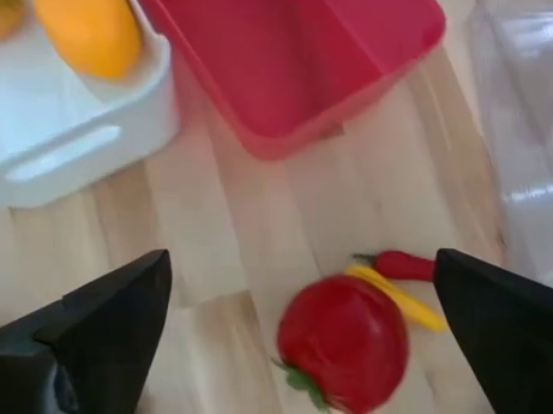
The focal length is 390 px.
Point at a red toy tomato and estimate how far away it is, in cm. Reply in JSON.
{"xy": [342, 335], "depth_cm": 17.6}
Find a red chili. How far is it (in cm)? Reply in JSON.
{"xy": [396, 264], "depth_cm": 23.4}
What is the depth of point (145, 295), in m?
0.089
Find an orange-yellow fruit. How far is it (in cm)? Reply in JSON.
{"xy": [86, 17], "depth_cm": 21.7}
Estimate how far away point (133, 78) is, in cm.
25.9
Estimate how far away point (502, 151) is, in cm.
26.1
